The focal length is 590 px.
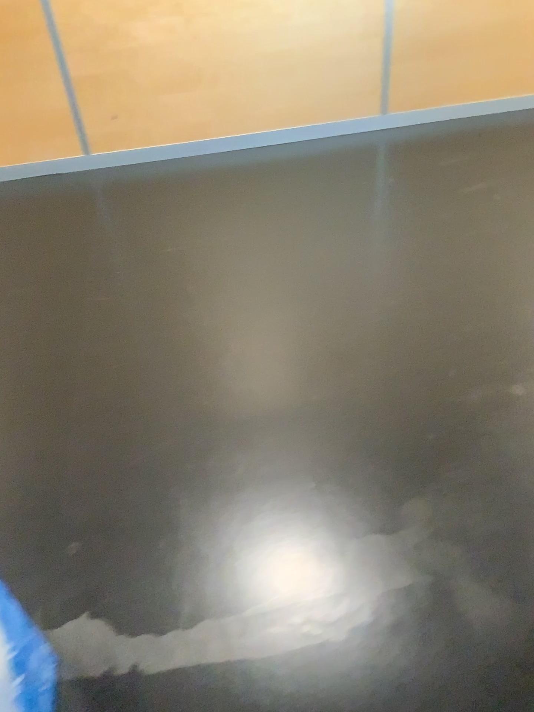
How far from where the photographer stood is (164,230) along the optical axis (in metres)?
2.67

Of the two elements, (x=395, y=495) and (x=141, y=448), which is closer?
(x=395, y=495)

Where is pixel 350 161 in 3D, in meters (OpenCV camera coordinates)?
(0.45, -0.98, 3.10)

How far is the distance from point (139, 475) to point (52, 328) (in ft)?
2.67

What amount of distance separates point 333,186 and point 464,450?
5.48 ft

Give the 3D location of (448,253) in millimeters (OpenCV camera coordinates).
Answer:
(731, -383, 2371)

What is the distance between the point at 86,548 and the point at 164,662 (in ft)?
1.18

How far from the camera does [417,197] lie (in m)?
2.73

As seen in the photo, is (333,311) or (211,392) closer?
(211,392)

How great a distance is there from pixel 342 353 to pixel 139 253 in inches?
42.3

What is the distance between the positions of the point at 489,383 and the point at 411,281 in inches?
22.8

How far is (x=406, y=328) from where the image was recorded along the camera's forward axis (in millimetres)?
2037

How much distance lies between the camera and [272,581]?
1.39 metres

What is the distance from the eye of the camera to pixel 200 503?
156 cm

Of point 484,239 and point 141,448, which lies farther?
point 484,239

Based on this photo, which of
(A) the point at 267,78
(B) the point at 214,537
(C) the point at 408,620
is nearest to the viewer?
(C) the point at 408,620

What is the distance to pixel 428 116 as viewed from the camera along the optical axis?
3.32m

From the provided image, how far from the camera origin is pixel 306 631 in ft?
4.24

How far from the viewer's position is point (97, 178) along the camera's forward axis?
3162 millimetres

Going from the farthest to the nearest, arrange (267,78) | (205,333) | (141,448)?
(267,78)
(205,333)
(141,448)

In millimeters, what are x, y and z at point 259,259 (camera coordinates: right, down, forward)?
(-29, -370, 2432)

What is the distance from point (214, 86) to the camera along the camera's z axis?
3.06 meters

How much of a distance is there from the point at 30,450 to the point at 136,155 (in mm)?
2002
